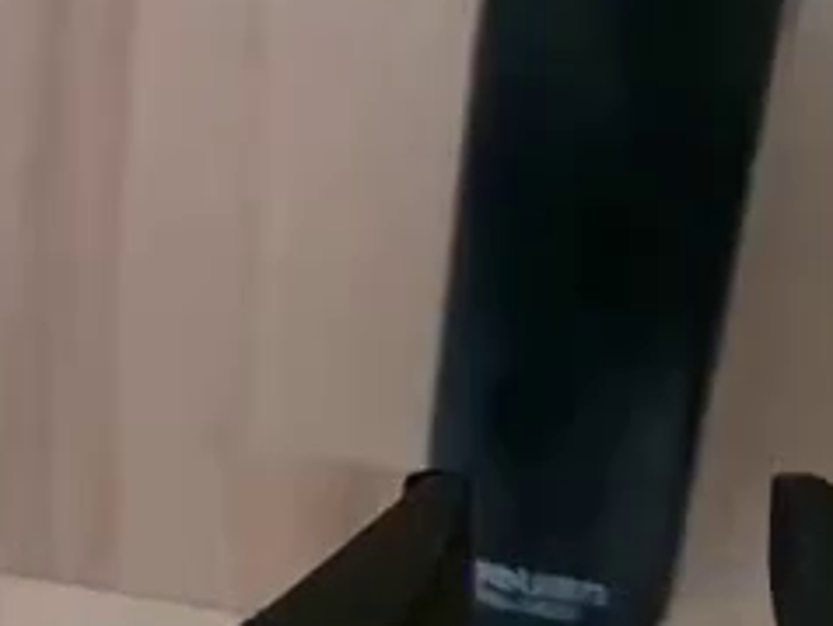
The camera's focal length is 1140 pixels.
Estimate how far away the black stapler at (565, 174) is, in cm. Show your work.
True size ≈ 3.0 cm
Opposite edges: (462, 161), (746, 199)
Size in pixels = sqrt((746 - 462)^2 + (199 - 161)^2) = 287 px
Depth = focal length * true size / size in pixels = 1140 * 3.0 / 287 = 11.9 cm
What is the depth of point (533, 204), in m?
0.118
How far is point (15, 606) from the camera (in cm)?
18.1
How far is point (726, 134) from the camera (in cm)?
11.5
